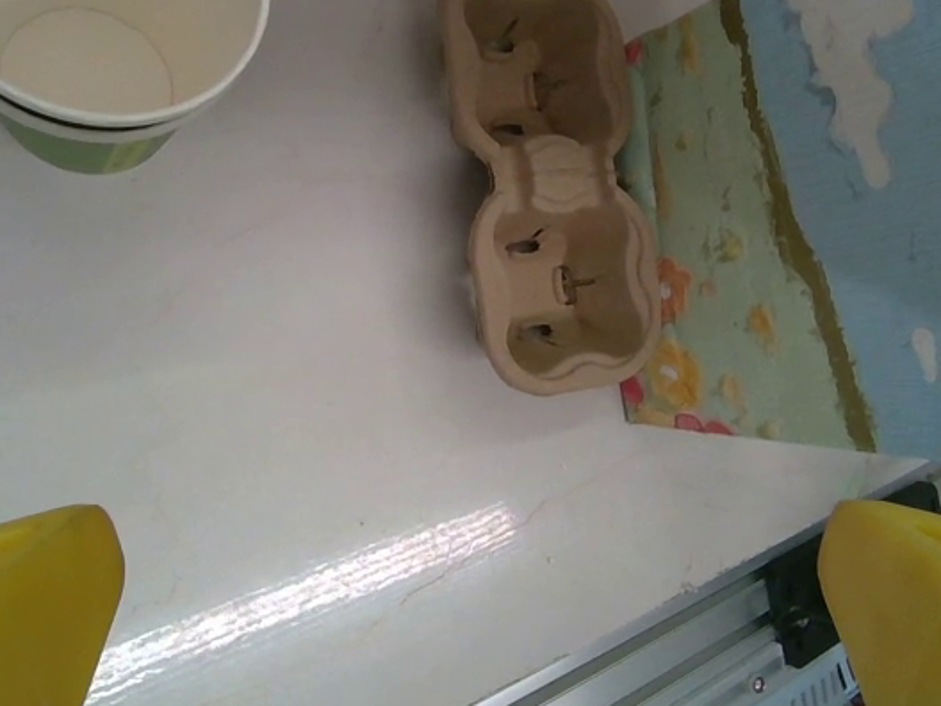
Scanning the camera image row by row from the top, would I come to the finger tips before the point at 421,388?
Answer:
No.
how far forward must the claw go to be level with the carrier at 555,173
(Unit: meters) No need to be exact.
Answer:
0.26 m in the pointing direction.
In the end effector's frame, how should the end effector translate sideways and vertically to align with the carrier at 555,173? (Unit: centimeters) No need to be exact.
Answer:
It's 4 cm right and 3 cm down.
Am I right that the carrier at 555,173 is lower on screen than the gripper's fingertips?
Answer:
No.
